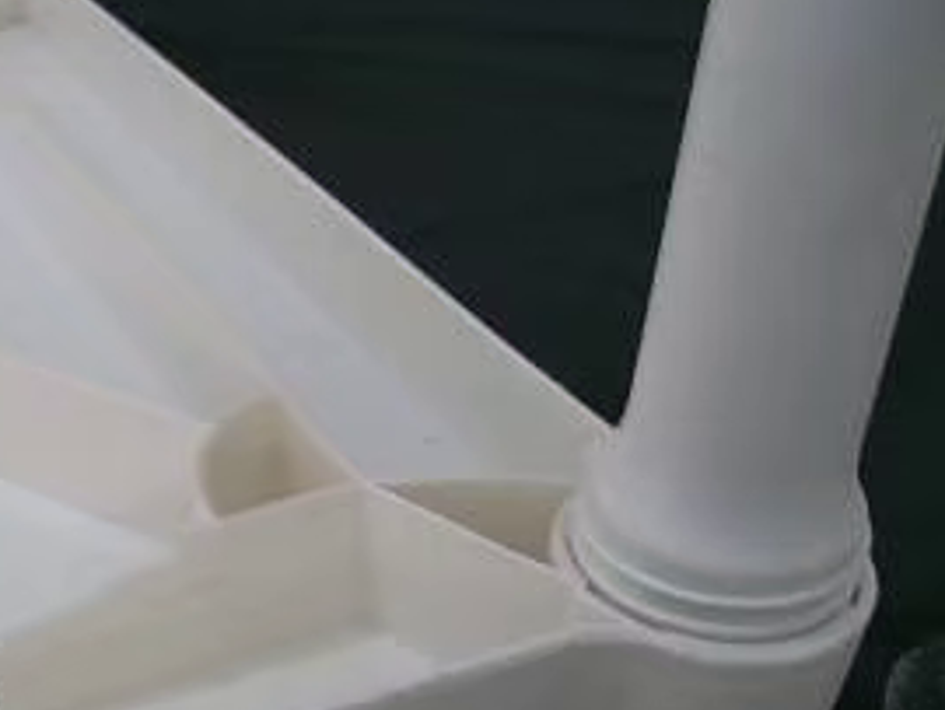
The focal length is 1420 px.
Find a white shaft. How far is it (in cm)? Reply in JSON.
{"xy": [715, 526], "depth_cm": 21.7}
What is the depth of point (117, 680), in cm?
25.1
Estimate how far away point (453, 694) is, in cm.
21.9
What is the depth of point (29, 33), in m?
0.530
